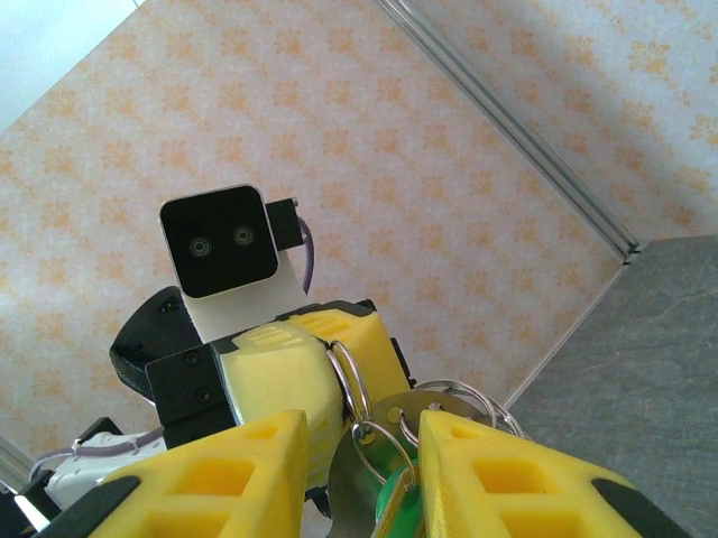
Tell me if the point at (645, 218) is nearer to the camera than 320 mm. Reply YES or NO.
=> NO
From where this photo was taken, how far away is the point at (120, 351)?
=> 236 mm
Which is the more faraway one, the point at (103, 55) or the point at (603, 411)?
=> The point at (103, 55)
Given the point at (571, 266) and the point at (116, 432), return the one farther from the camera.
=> The point at (571, 266)
